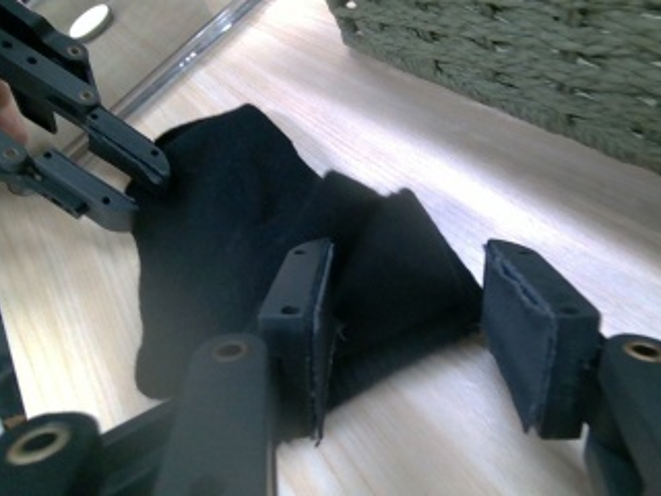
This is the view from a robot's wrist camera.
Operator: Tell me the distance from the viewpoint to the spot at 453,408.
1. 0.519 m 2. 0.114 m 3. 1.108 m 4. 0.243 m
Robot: 2.
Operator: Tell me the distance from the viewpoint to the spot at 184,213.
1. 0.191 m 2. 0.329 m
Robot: 1.
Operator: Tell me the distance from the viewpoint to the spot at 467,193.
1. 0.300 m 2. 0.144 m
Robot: 2.
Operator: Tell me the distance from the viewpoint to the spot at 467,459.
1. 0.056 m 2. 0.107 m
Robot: 2.
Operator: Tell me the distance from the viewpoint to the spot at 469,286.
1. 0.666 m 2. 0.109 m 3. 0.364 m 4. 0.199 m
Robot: 2.
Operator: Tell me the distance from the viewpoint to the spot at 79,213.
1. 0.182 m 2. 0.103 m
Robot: 1.
